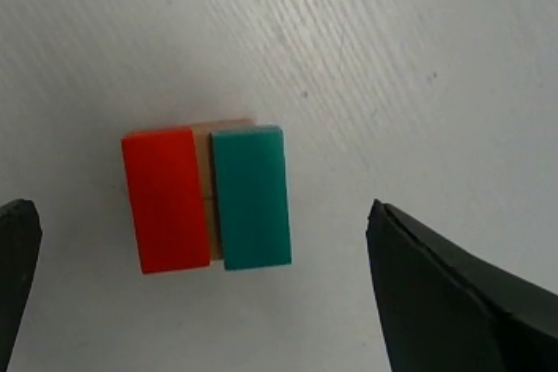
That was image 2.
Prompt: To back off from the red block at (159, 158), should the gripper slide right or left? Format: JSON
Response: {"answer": "right"}

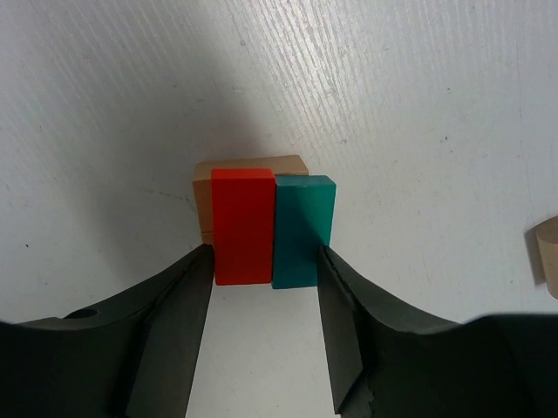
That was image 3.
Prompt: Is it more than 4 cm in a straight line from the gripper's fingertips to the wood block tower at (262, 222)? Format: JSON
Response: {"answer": false}

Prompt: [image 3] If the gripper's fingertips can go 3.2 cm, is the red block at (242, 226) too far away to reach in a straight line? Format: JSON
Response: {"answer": false}

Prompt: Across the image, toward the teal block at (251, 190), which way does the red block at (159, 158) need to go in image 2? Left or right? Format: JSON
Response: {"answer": "right"}

